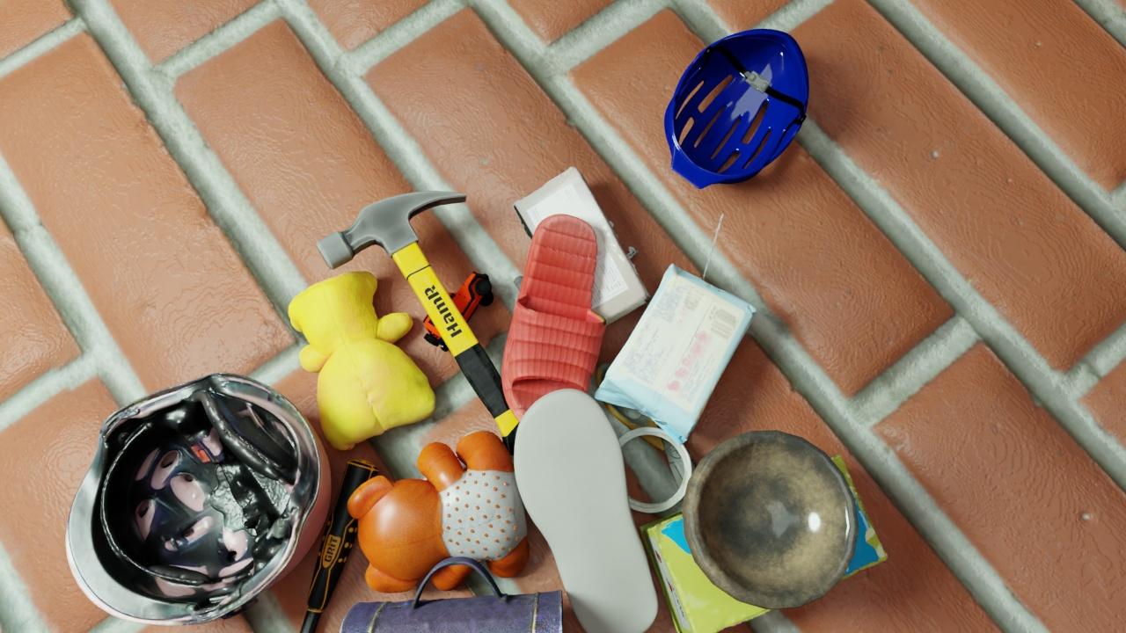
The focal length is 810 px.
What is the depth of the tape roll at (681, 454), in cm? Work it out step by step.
Edges: (653, 427), (653, 514)
Real size parallel to the image plane ≈ 9.5 cm
Apparent size = 514 - 427 = 87 px
Depth = focal length · real size / apparent size = 810 · 9.5 / 87 = 88.4 cm
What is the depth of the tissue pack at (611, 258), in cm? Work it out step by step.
Edges: (541, 185), (626, 315)
Real size parallel to the image plane ≈ 18.2 cm
Apparent size = √((626 - 541)² + (315 - 185)²) = 155 px
Depth = focal length · real size / apparent size = 810 · 18.2 / 155 = 95.1 cm
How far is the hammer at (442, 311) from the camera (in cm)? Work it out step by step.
Edges: (320, 239), (516, 439)
Real size parallel to the image plane ≈ 30.7 cm
Apparent size = √((516 - 320)² + (439 - 239)²) = 280 px
Depth = focal length · real size / apparent size = 810 · 30.7 / 280 = 88.8 cm
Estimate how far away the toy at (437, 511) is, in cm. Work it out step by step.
Edges: (357, 538), (521, 498)
Real size parallel to the image plane ≈ 17.5 cm
Apparent size = √((521 - 357)² + (538 - 498)²) = 169 px
Depth = focal length · real size / apparent size = 810 · 17.5 / 169 = 83.9 cm
